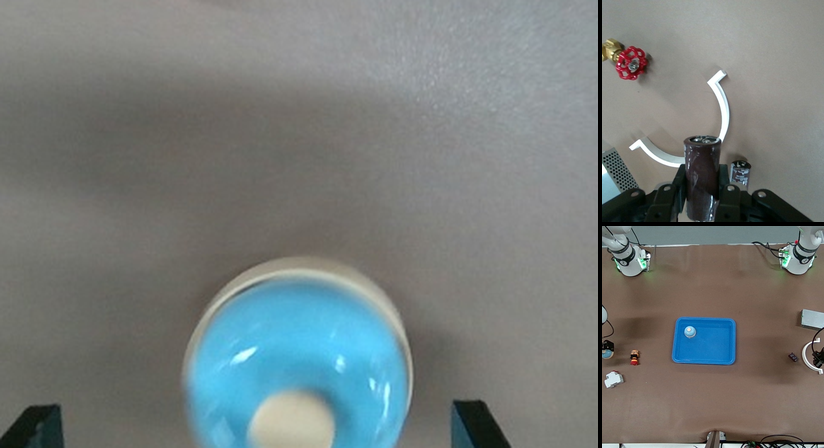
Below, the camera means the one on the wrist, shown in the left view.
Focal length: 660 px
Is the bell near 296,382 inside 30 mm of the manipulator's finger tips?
Yes.
